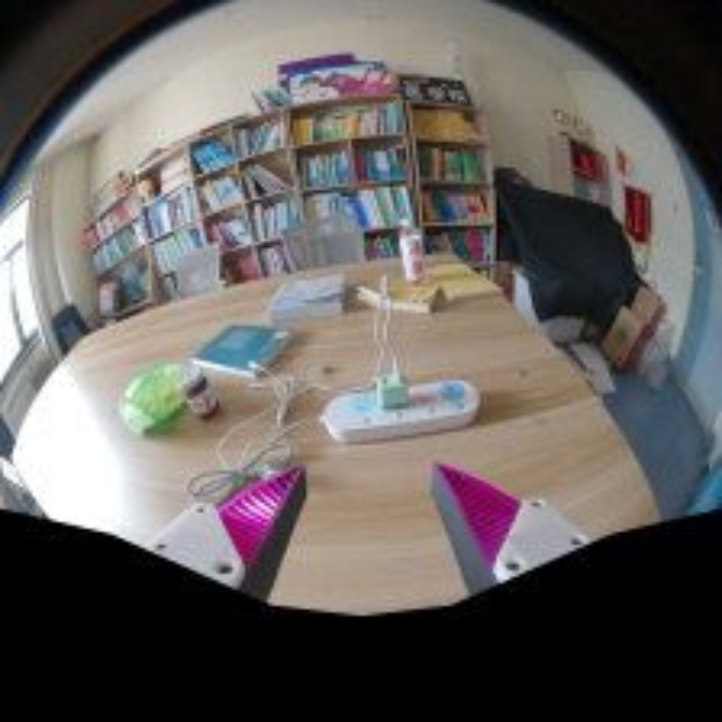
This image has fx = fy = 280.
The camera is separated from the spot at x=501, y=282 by 204 centimetres.
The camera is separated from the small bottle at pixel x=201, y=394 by 44 centimetres.
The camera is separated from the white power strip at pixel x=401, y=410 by 40 centimetres.
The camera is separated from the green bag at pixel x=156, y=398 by 45 centimetres.
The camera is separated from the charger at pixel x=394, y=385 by 38 centimetres.
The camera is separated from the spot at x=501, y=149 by 163 centimetres.
